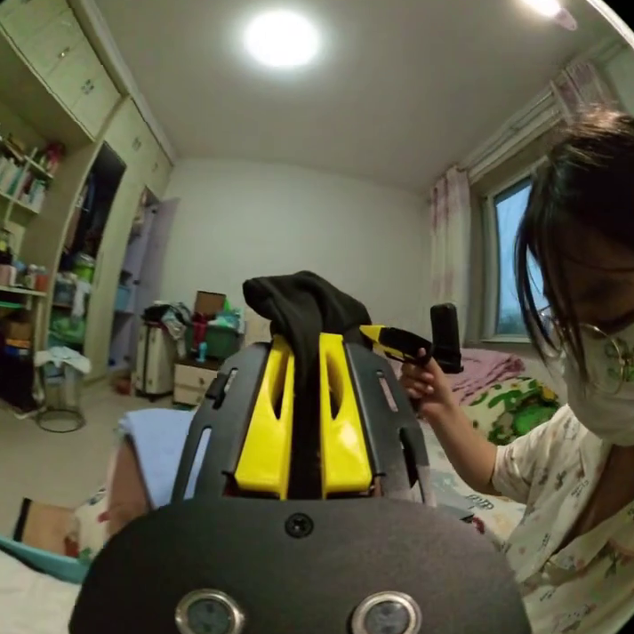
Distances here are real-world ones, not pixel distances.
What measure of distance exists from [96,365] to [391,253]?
3796mm

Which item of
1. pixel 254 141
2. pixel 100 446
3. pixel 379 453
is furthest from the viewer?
pixel 254 141

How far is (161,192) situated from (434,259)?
369.6 centimetres

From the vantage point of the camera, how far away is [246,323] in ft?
9.252

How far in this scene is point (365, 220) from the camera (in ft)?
10.259

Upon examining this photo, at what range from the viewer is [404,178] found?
3028mm

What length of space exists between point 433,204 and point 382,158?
929 mm

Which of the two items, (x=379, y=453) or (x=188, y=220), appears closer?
(x=379, y=453)

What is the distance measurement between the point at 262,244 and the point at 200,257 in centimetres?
78.8

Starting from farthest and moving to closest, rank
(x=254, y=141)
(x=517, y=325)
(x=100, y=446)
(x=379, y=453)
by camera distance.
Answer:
(x=254, y=141) > (x=517, y=325) > (x=100, y=446) > (x=379, y=453)

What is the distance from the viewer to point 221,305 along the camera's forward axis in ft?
9.028

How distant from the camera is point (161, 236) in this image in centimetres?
275.6

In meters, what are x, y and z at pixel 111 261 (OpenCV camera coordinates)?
(-2.194, -0.623, 2.090)

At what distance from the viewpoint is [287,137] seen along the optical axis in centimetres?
251.0

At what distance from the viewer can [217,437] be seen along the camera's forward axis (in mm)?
67

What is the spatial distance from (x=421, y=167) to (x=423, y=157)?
0.195 m

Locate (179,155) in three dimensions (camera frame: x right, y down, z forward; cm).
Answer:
(-189.8, -230.4, 275.9)

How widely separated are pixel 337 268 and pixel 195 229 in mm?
1867

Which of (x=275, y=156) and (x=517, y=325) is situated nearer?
(x=517, y=325)

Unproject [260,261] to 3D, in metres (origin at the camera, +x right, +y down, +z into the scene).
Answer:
(-0.668, -0.667, 2.914)

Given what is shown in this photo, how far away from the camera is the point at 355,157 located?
2.779 m

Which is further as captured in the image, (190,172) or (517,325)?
(190,172)

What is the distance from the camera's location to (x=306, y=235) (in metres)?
3.005
